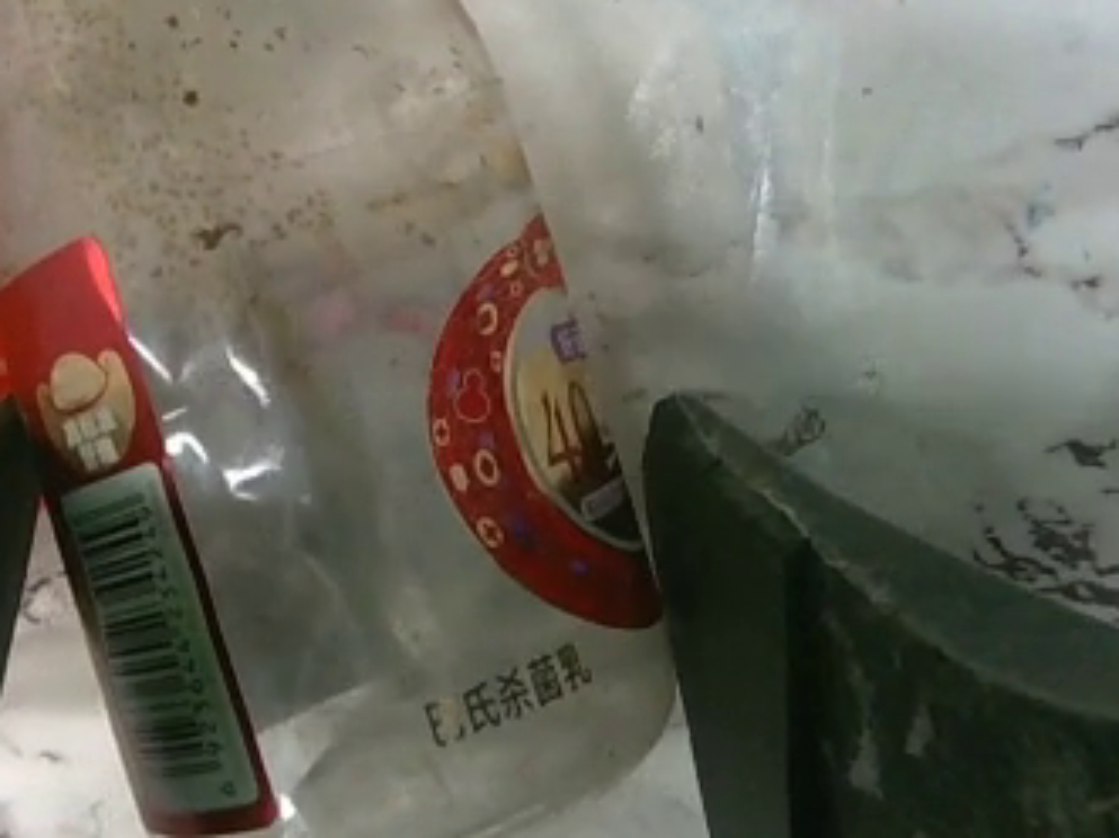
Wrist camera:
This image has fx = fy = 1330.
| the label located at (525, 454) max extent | 1.3 inches |
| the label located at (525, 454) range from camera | 4.9 inches |
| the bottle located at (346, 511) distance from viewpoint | 4.9 inches |
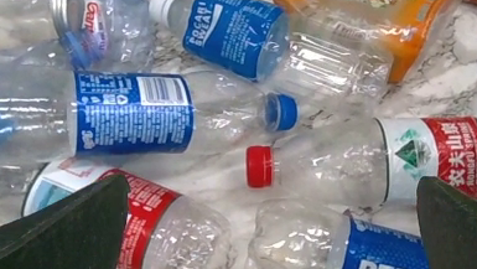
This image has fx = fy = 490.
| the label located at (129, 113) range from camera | 12.5 inches |
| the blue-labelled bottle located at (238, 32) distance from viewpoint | 15.0 inches |
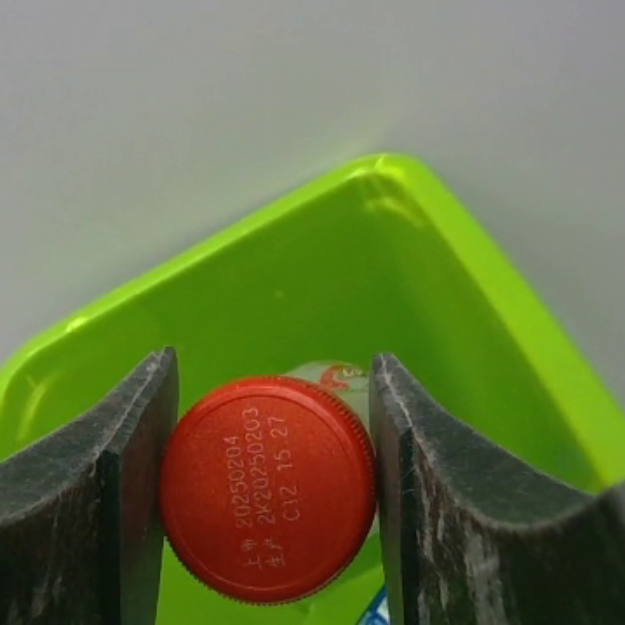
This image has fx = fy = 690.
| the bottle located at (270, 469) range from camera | 4.5 inches |
